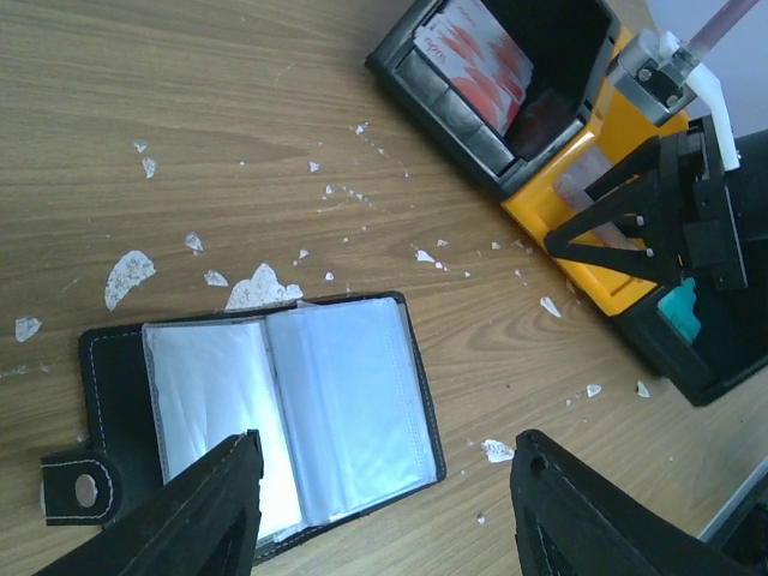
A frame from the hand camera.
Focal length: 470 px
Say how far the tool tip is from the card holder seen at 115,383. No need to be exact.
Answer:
5 in
